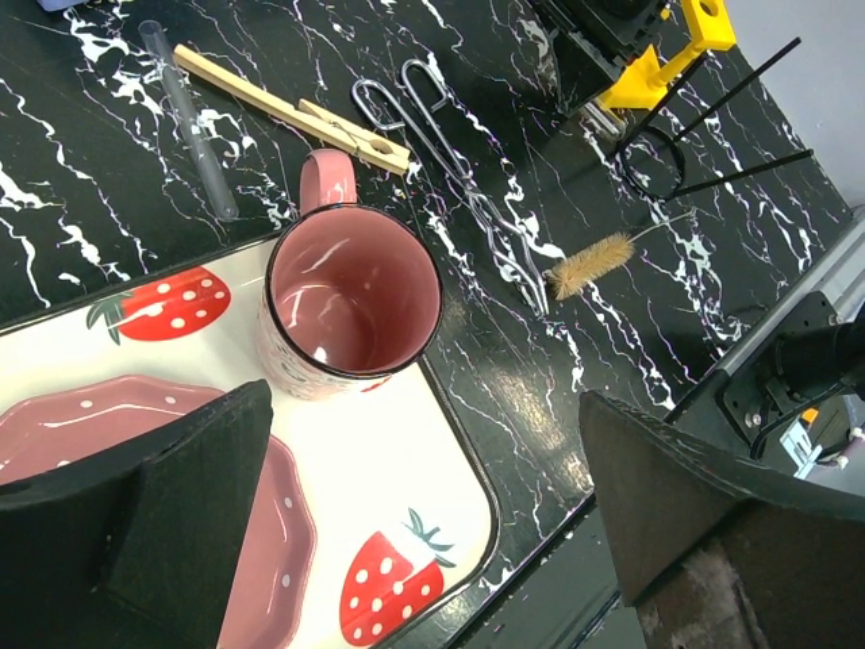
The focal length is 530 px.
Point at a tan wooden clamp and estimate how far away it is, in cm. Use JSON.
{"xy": [291, 111], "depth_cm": 37.7}
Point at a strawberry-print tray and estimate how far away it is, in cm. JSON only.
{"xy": [446, 488], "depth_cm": 36.1}
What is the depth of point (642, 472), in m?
0.106
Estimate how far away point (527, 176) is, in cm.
45.5
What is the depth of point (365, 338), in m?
0.357
